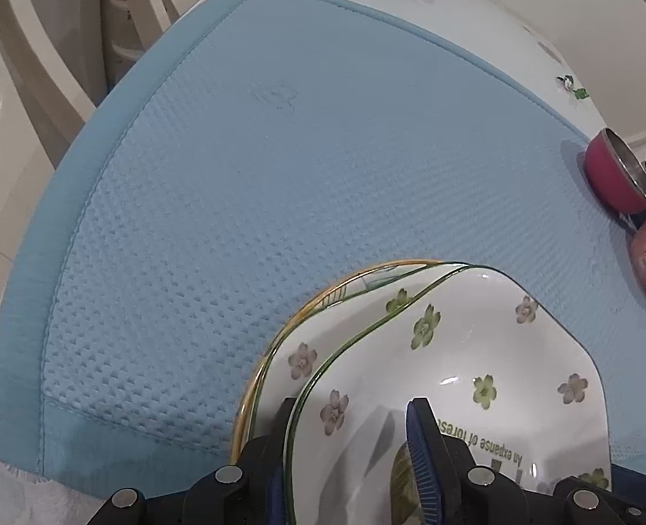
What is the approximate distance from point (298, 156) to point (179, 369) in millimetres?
140

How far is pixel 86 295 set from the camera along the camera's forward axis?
14.3 cm

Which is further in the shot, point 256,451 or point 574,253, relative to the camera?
point 574,253

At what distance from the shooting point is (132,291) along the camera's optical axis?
152 mm

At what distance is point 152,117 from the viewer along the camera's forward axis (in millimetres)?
197

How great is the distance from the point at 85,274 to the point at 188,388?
0.078m

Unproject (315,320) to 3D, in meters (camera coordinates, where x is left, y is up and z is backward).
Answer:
(0.002, -0.019, -0.118)

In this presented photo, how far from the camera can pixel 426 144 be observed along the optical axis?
0.849 ft

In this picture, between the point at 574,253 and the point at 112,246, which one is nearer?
the point at 112,246

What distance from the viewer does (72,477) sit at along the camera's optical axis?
0.349 ft

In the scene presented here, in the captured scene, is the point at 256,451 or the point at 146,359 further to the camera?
the point at 146,359

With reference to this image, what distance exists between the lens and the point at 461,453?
7.6 centimetres

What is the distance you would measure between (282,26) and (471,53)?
0.261 meters

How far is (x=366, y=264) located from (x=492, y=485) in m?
0.143

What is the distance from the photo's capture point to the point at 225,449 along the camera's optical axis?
0.440 feet

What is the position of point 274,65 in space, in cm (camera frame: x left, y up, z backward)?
(4.1, 15.8, -25.1)

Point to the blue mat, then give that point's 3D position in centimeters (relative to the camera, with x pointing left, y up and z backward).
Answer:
[300,192], at (1.3, 4.1, -20.3)

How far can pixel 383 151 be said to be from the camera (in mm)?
240

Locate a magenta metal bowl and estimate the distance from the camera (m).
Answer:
(615, 174), 0.304 m
